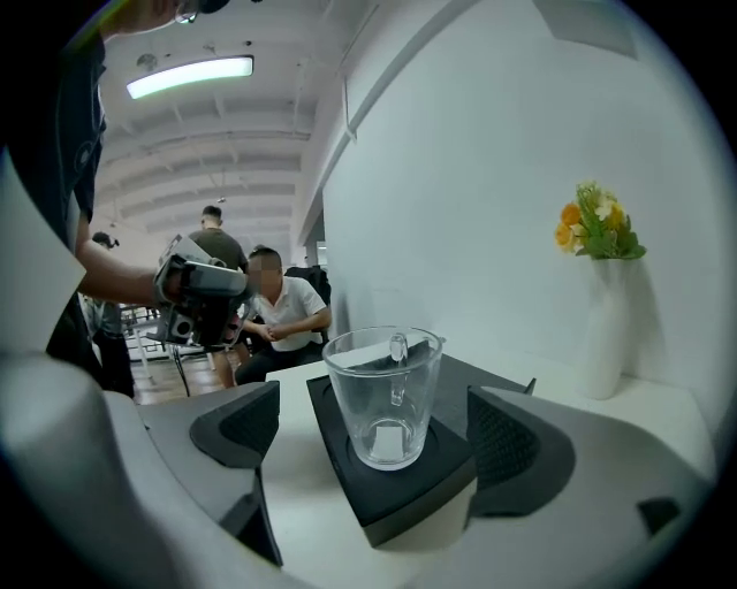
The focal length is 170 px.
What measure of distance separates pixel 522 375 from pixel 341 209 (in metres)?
1.632

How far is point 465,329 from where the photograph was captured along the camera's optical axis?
536mm

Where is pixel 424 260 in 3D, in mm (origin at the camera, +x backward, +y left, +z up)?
(-677, -225, 155)

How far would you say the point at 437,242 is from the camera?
1.985 ft

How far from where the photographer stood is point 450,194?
0.512 metres

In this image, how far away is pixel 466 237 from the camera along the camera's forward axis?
492 millimetres

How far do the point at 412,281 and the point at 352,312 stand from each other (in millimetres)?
825

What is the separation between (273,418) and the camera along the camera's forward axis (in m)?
0.072

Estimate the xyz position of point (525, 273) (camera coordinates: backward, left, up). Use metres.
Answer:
(-0.349, -0.395, 0.065)

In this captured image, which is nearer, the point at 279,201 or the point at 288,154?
the point at 288,154

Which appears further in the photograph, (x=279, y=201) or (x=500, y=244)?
(x=279, y=201)

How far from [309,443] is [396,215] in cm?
87.7

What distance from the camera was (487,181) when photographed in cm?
38.8

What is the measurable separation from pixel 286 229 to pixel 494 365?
6.552 metres

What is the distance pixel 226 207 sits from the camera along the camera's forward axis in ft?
12.337

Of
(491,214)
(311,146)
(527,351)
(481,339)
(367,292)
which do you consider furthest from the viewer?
(311,146)

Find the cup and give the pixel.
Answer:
[386,396]

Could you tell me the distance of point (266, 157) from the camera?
8.657ft
